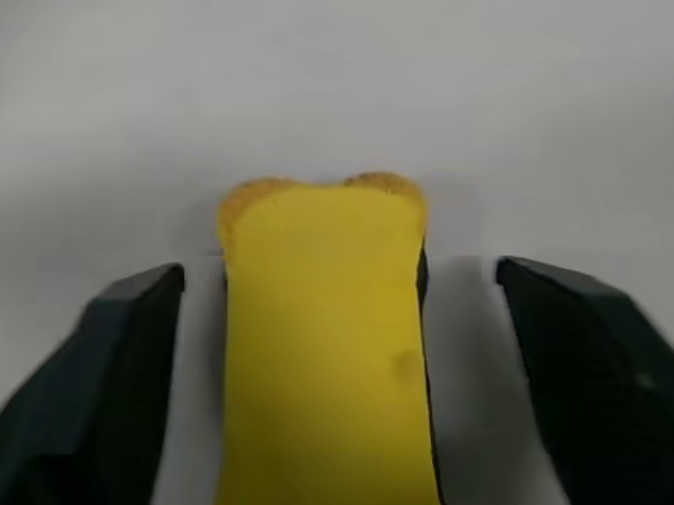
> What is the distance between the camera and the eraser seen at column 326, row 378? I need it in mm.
approximately 93 mm
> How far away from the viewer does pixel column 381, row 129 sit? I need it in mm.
approximately 136 mm
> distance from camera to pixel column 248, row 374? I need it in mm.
approximately 94 mm
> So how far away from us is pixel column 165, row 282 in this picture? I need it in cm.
approximately 9.4 cm
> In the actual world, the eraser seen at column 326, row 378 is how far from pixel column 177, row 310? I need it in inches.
approximately 1.1 in
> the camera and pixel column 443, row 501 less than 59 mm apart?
no
